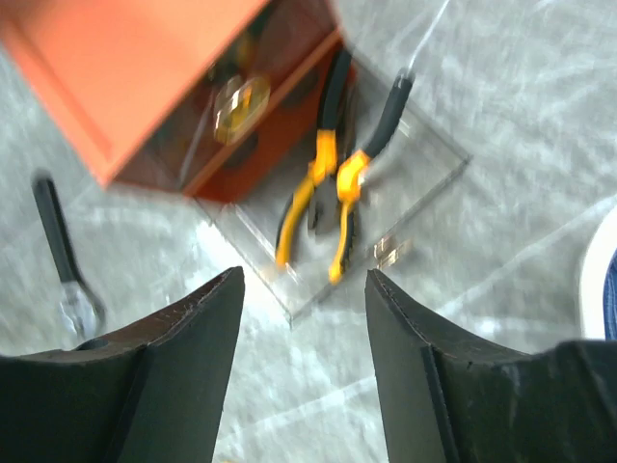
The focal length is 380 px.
Q: Work out how far left or right the orange box near (x=129, y=74) is from the claw. Give it in centimetres.
A: 9.9 to the left
Q: Work out how far left or right the yellow-and-black-handled pliers near (x=315, y=190) is from the claw. Give it in centimetres.
A: 0.4 to the right
Q: How far must you still advance to be level with the yellow-and-black-handled pliers near (x=315, y=190) in centimetres? Just the number.
A: 13.4
